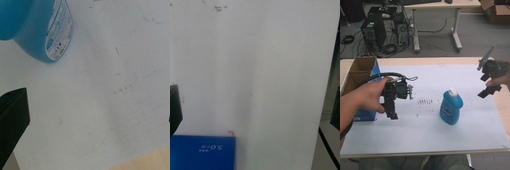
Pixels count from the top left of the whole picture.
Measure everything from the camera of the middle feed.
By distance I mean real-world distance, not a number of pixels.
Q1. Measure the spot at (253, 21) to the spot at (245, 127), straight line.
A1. Around 16.2 cm

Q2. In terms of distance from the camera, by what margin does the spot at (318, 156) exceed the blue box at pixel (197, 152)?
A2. Around 93.9 cm

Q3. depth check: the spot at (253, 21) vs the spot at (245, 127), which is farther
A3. The spot at (245, 127)

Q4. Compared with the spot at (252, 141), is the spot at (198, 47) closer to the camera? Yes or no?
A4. Yes

